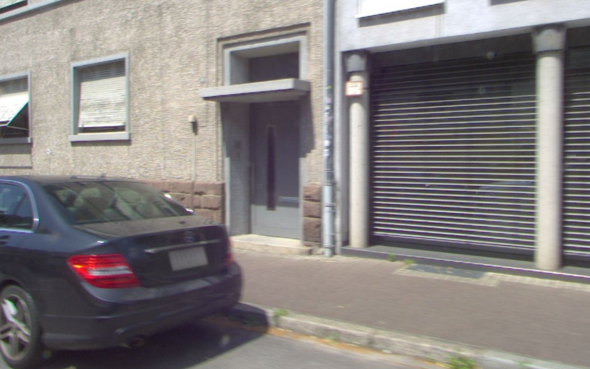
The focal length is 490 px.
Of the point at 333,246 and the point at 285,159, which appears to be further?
the point at 285,159

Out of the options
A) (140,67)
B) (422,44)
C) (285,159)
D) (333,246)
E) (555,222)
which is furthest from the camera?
(140,67)

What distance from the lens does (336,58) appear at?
6.97 meters

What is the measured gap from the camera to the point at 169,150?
9.04 meters

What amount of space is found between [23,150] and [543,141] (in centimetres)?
1143

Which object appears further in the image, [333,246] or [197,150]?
[197,150]

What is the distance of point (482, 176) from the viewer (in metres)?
6.42

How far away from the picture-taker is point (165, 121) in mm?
9105

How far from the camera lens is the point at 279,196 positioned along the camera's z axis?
27.0 ft

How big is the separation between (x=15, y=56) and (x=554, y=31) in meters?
11.9

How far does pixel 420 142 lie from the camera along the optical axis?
6918 mm

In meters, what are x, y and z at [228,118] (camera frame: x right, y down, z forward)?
(-1.12, -1.09, 8.25)

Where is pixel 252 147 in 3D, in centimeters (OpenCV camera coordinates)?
(-73, -63, 851)

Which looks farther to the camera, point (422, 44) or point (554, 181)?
point (422, 44)

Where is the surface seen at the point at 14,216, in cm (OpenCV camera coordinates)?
(-234, 25, 411)

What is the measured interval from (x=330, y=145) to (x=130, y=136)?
4.56 meters

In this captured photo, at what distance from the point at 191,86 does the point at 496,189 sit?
530cm

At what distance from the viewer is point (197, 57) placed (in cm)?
857

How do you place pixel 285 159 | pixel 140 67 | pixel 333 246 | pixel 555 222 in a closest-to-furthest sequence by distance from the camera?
1. pixel 555 222
2. pixel 333 246
3. pixel 285 159
4. pixel 140 67

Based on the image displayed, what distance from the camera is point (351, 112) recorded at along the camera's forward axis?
23.7 ft

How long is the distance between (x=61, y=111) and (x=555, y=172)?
391 inches

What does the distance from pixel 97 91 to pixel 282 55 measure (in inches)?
183

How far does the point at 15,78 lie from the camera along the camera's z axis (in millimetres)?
12380
